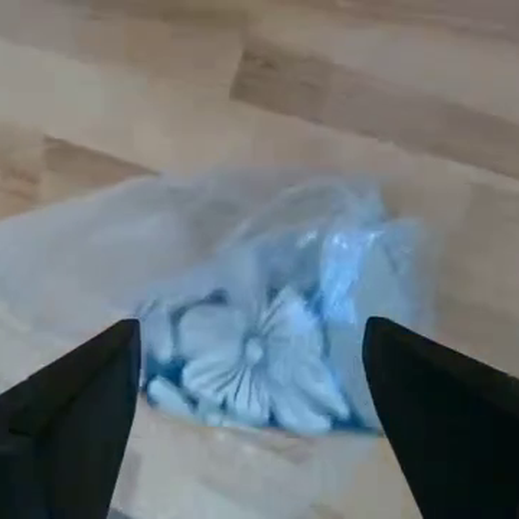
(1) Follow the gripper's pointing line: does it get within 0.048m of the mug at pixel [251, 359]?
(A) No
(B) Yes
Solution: A
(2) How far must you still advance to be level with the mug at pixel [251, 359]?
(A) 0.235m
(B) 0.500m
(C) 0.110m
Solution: C
